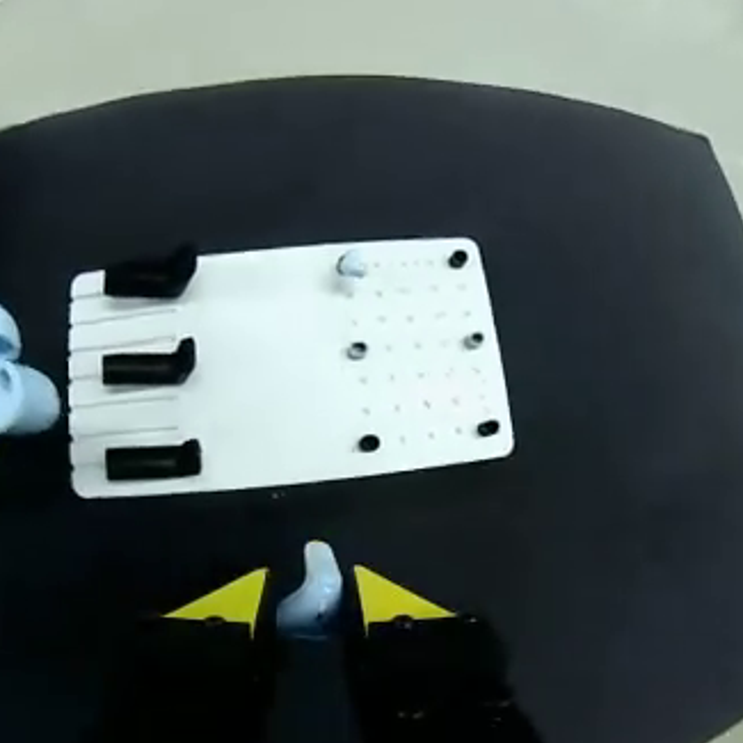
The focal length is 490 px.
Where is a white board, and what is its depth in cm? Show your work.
Pixel: (289, 389)
Edges: (273, 250), (295, 485)
Apparent size = sqrt((295 - 273)**2 + (485 - 250)**2) = 236 px
Physical size ~ 15.9 cm
Depth = focal length * physical size / apparent size = 490 * 15.9 / 236 = 33.0 cm
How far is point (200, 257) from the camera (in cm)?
32.1
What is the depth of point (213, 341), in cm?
31.0
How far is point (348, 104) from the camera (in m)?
0.358
